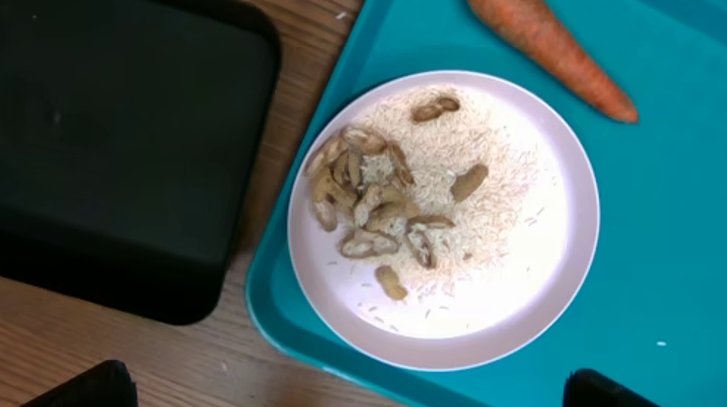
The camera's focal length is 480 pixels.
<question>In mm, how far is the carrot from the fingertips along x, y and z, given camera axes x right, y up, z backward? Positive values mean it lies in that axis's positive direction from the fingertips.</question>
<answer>[83, 146, -155]</answer>
